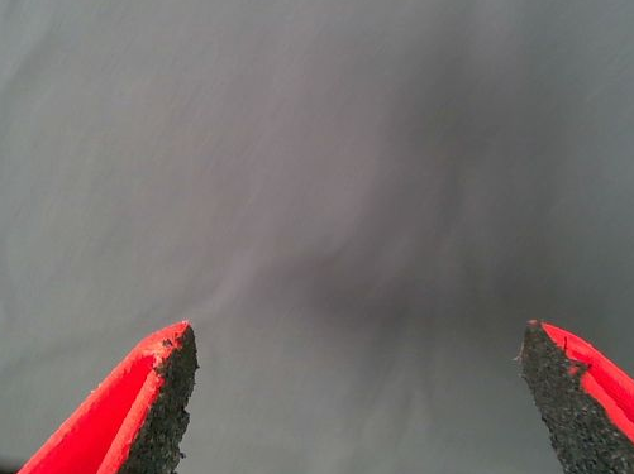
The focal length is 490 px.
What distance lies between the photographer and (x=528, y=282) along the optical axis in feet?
0.576

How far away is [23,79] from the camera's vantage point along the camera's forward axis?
5.87 inches

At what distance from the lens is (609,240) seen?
0.170 meters

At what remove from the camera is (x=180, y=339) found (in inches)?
3.44

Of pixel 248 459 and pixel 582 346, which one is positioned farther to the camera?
pixel 248 459

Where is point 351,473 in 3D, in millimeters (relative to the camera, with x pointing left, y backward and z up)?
(-15, -210, -101)

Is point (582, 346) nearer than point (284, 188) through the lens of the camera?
Yes

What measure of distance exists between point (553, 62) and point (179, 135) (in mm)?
119

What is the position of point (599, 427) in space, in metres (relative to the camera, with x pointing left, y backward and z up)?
(-0.042, -0.073, -0.029)

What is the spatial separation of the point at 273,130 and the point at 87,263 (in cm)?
8.3

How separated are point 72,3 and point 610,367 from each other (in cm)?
16.2

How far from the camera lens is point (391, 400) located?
0.641ft

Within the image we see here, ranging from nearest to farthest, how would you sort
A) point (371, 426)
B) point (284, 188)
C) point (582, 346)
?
point (582, 346)
point (284, 188)
point (371, 426)

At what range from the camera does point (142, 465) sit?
0.230 ft

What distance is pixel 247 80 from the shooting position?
15.0cm

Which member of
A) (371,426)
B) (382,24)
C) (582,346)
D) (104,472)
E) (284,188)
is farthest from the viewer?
(371,426)

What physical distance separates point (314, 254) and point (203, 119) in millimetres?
59

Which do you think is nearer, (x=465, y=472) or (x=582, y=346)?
(x=582, y=346)

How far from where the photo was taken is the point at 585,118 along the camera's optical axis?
15.4 cm

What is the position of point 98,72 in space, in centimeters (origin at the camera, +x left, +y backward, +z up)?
(6.8, -14.8, 5.1)

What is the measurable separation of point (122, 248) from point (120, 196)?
0.063 ft

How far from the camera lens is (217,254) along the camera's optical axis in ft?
0.567

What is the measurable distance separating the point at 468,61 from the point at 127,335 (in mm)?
154
